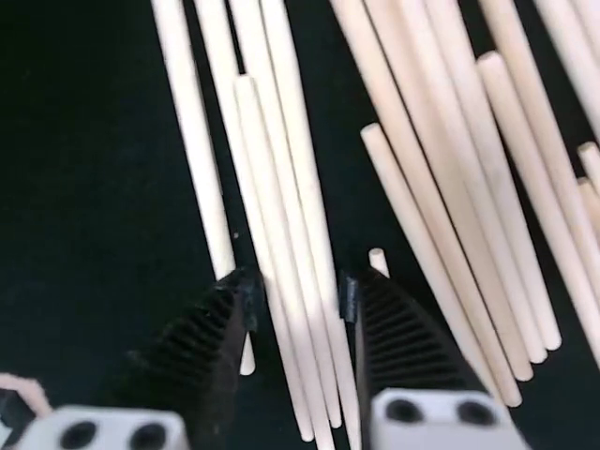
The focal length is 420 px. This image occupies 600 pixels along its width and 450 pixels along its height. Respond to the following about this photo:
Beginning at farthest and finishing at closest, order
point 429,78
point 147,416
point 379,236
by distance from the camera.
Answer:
point 379,236
point 429,78
point 147,416

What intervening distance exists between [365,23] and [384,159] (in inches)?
1.23

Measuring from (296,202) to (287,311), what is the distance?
1.36 inches

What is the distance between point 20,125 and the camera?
10.4 cm

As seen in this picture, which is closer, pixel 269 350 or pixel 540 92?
pixel 540 92

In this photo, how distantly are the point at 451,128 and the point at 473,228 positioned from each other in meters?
0.028

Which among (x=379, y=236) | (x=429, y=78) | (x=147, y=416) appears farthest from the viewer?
(x=379, y=236)

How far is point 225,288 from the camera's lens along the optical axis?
112 mm

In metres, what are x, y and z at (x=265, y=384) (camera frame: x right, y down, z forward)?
(-0.010, 0.055, 0.141)

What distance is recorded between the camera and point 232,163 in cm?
10.8

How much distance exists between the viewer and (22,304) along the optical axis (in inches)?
4.94

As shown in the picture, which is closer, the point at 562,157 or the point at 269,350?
the point at 562,157

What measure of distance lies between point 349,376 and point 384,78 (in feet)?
0.299

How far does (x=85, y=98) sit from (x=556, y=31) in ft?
0.355

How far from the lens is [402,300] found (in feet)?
0.360

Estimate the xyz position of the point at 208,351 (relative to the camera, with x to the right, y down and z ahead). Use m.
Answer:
(-0.019, 0.030, 0.096)

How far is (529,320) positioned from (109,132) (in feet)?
0.413

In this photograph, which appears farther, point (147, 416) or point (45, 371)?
point (45, 371)

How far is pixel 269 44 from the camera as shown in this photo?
97 mm

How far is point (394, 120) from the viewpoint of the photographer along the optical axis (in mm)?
102

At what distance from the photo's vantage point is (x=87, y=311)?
0.127m

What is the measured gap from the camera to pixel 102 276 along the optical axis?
12.2 cm

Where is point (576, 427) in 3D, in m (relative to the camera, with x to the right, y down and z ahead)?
(0.099, 0.073, 0.149)
